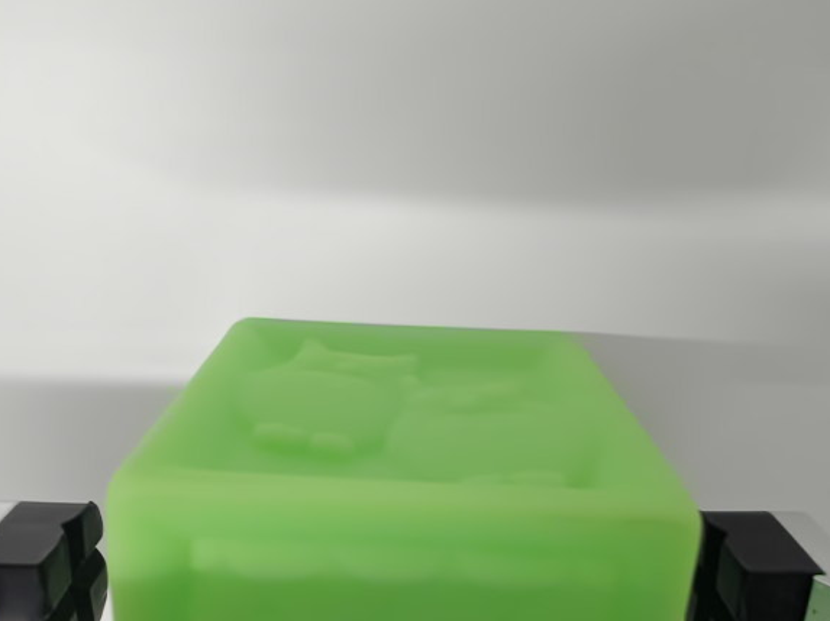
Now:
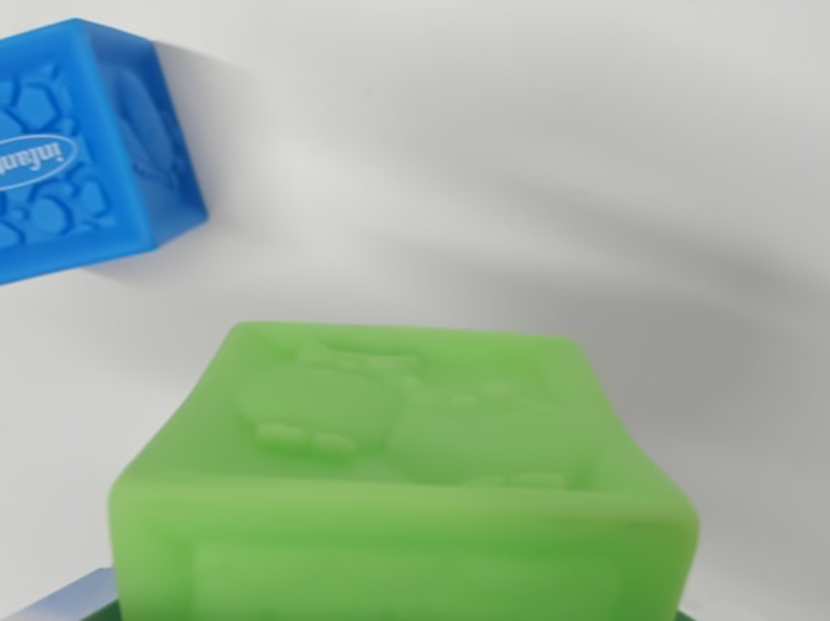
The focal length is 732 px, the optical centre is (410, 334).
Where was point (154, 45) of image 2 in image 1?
out of view
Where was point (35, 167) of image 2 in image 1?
out of view
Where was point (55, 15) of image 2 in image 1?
out of view
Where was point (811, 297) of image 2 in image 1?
[426, 59]
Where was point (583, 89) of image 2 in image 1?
out of view
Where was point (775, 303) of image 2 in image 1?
[352, 97]
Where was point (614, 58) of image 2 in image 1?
out of view
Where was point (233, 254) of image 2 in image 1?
out of view
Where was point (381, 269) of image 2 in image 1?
out of view
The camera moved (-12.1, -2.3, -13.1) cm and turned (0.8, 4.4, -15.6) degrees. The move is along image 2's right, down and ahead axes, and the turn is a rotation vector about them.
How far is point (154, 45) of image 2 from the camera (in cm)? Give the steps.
Same point in image 1: out of view, so can't triangulate
Estimated depth: about 21.2 cm
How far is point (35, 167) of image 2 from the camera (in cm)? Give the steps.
Same point in image 1: out of view, so can't triangulate
Estimated depth: about 17.4 cm
